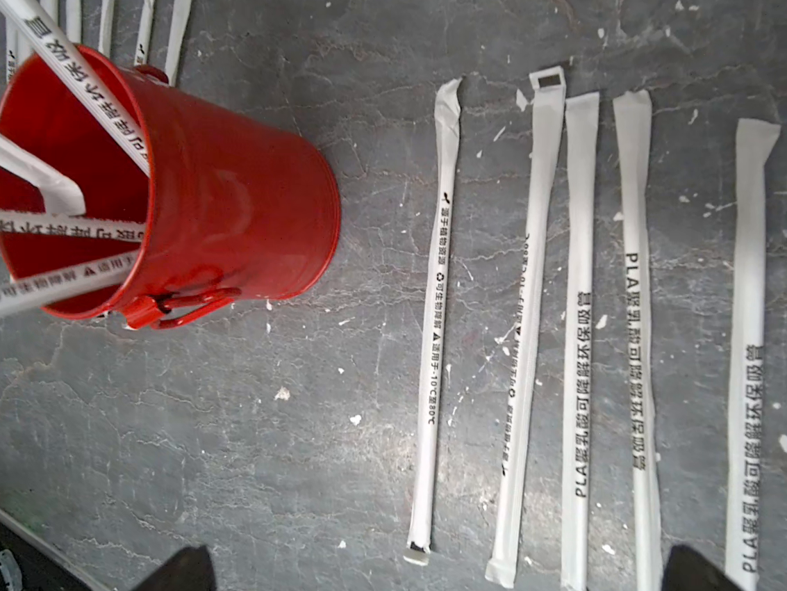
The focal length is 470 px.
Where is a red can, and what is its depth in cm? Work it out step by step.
Pixel: (235, 201)
Opposite edges: (125, 317), (192, 96)
Apparent size = √((192 - 125)² + (317 - 96)²) = 231 px
Actual size ≈ 8.5 cm
Depth = focal length × actual size / apparent size = 470 × 8.5 / 231 = 17.3 cm
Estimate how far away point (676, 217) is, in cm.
20.3
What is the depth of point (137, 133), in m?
0.168
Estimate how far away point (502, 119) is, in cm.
22.7
